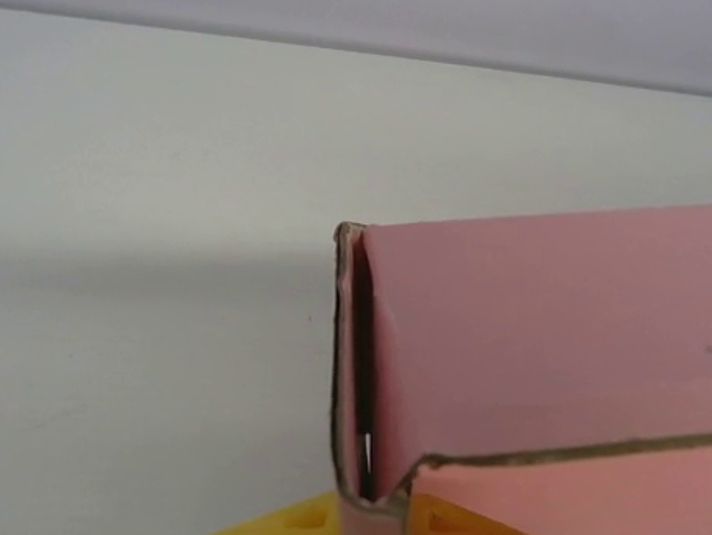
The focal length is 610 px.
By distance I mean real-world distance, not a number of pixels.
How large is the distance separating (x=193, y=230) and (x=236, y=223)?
22 mm

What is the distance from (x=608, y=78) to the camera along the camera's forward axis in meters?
0.549

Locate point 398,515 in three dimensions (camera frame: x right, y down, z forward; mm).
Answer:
(6, 33, 80)

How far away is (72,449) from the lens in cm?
24.1

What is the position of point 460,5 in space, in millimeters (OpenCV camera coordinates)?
(84, -208, 493)

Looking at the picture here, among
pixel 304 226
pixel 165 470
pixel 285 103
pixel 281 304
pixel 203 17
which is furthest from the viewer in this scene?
pixel 203 17

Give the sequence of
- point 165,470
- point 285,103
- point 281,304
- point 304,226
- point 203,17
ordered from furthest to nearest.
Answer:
1. point 203,17
2. point 285,103
3. point 304,226
4. point 281,304
5. point 165,470

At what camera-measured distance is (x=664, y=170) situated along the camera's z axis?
443 millimetres

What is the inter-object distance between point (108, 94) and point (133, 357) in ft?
0.662

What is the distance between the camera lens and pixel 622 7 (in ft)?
1.643

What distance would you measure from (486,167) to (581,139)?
0.315ft

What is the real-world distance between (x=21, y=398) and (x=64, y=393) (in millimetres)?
16

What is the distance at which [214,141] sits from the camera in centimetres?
38.3

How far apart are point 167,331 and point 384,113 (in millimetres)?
227

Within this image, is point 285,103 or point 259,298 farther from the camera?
point 285,103

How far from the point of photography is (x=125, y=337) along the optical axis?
0.918ft

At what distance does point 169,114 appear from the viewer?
39.4 centimetres

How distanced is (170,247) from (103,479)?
12.5 cm

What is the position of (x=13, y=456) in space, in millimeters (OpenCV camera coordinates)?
(-132, 73, 237)

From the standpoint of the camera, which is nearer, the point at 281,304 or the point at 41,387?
the point at 41,387

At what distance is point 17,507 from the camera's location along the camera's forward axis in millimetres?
224

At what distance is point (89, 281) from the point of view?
0.298 meters

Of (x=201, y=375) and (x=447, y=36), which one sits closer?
(x=201, y=375)
